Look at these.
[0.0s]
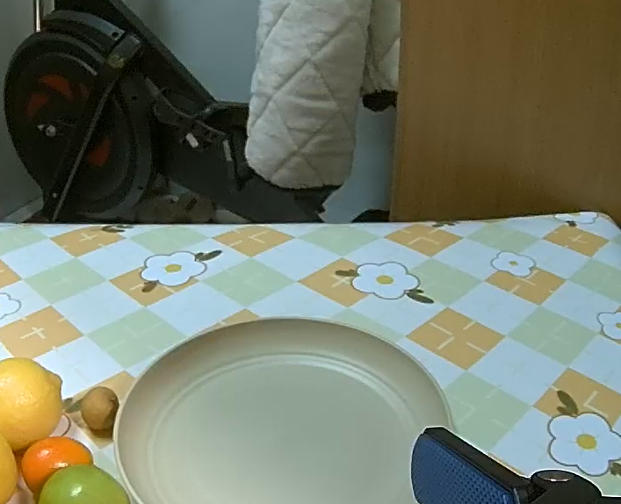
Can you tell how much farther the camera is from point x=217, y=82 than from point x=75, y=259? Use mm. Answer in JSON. {"answer_mm": 989}
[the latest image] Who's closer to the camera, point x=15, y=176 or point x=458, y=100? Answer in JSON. {"answer": "point x=458, y=100"}
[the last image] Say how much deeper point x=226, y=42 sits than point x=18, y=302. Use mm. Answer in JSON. {"answer_mm": 995}
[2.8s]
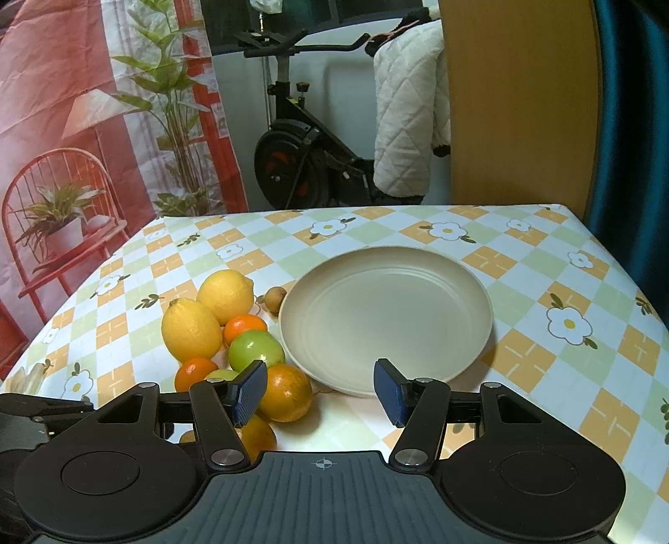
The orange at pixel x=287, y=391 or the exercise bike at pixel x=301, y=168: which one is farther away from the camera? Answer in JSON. {"answer": "exercise bike"}
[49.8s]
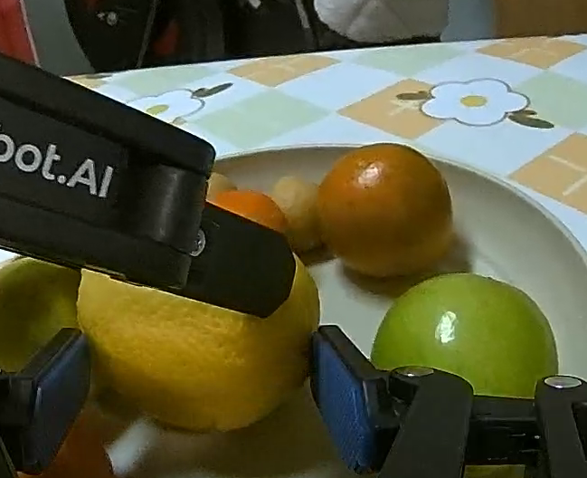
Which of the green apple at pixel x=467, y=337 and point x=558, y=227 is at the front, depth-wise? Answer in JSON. {"answer": "green apple at pixel x=467, y=337"}
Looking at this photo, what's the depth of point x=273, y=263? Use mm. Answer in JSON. {"answer_mm": 142}
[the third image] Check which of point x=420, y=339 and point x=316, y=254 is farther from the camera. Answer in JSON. {"answer": "point x=316, y=254"}
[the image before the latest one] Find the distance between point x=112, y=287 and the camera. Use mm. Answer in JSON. {"answer_mm": 450}
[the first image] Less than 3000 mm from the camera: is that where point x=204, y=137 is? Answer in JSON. {"answer": true}
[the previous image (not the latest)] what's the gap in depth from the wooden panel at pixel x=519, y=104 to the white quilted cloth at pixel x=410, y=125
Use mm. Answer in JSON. {"answer_mm": 280}
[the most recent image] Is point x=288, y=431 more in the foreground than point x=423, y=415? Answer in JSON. {"answer": false}
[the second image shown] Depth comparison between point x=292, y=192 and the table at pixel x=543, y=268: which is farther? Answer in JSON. {"answer": "point x=292, y=192"}
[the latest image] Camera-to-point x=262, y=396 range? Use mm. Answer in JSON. {"answer_mm": 153}
